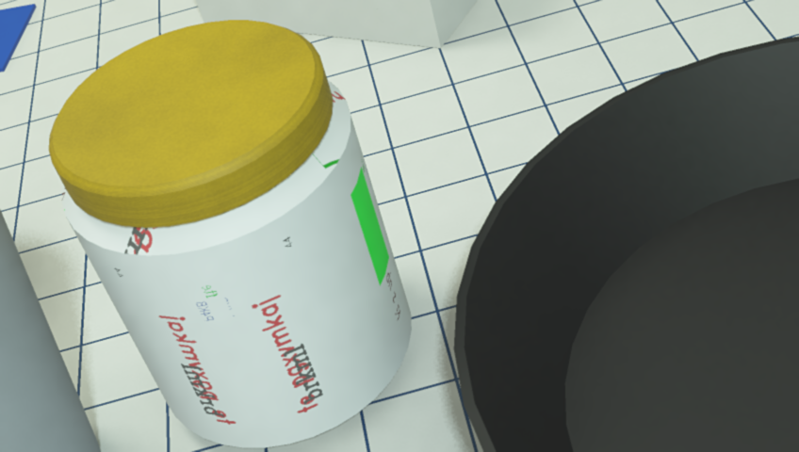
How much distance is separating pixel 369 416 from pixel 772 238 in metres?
0.147

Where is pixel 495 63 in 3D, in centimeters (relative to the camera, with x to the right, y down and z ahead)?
(4.2, -7.1, 51.2)

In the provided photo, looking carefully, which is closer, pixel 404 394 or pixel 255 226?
pixel 255 226

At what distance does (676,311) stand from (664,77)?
0.270ft

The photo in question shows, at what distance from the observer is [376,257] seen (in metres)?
0.361

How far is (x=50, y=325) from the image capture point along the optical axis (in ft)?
1.469

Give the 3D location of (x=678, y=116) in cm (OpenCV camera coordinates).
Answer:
(9.6, -3.8, 40.7)

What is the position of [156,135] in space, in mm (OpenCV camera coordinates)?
(-67, -25, 325)

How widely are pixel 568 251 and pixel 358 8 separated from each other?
197 millimetres

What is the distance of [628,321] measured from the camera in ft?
1.251

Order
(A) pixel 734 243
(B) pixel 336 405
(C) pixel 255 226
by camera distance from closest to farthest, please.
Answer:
1. (C) pixel 255 226
2. (B) pixel 336 405
3. (A) pixel 734 243

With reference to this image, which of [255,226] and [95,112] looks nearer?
[255,226]

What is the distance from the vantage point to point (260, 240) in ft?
1.048

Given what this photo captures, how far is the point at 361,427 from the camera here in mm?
378

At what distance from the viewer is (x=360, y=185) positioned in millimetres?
348

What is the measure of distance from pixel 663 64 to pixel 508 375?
195 millimetres

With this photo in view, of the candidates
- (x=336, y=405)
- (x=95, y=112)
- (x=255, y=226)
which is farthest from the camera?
(x=336, y=405)

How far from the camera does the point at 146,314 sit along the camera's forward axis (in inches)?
13.39

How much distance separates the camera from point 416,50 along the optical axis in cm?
53.3

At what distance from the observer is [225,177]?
1.011 feet

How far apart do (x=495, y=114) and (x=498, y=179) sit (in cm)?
4.2

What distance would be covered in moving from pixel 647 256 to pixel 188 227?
165 mm
